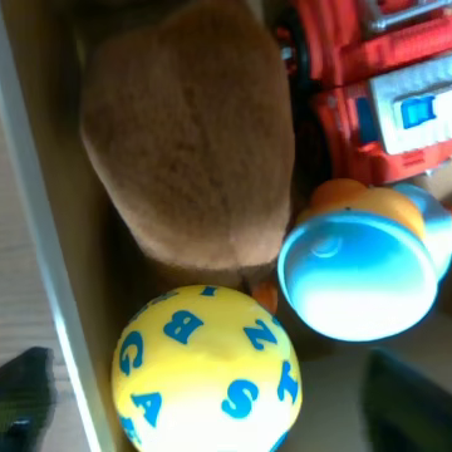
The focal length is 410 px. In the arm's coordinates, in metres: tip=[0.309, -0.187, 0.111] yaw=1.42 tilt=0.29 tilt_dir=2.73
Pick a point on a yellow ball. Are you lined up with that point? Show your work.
Yellow ball: pixel (206, 371)
Going straight down, the gripper lands at: (190, 320)
Gap right in the image ≈ 0.004 m
Gap up in the image ≈ -0.012 m
Image right, in the arm's axes = (cos(yaw), sin(yaw)) = (cos(1.42), sin(1.42)) = (0.150, 0.989)
Image up, in the arm's axes = (-sin(yaw), cos(yaw)) = (-0.989, 0.150)
Move = gap right * image right + gap up * image up = 0.004 * (0.150, 0.989) + (-0.012) * (-0.989, 0.150) = (0.012, 0.002) m
New position = tip + move = (0.309, -0.187) + (0.012, 0.002) = (0.321, -0.185) m
Distance to move = sqrt(0.012^2 + 0.002^2) = 0.012 m
Lined up (within 0.02 m)? 0.012 < 0.02, so yes
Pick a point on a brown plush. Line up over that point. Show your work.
Brown plush: pixel (190, 139)
Going straight down, the gripper lands at: (190, 320)
Gap right in the image ≈ 0.000 m
Gap up in the image ≈ 0.054 m
Image right, in the arm's axes = (cos(yaw), sin(yaw)) = (cos(1.42), sin(1.42)) = (0.150, 0.989)
Image up, in the arm's axes = (-sin(yaw), cos(yaw)) = (-0.989, 0.150)
Move = gap right * image right + gap up * image up = 0.000 * (0.150, 0.989) + 0.054 * (-0.989, 0.150) = (-0.053, 0.008) m
New position = tip + move = (0.309, -0.187) + (-0.053, 0.008) = (0.256, -0.179) m
Distance to move = sqrt((-0.053)^2 + 0.008^2) = 0.054 m
Lined up to begin with (within 0.02 m)? 0.054 >= 0.02, so no
